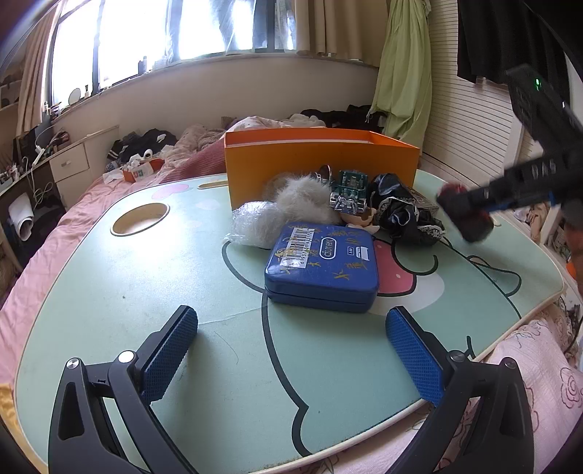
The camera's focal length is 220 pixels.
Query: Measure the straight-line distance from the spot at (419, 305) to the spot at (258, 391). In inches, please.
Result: They're about 4 in apart.
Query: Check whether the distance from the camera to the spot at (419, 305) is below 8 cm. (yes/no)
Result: No
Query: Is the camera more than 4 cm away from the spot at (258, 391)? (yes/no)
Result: Yes
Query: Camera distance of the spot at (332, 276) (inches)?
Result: I'd estimate 5 in.
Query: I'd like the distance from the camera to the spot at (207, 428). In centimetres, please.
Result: Roughly 7 cm.
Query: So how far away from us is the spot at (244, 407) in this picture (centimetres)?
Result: I'd estimate 8 cm.
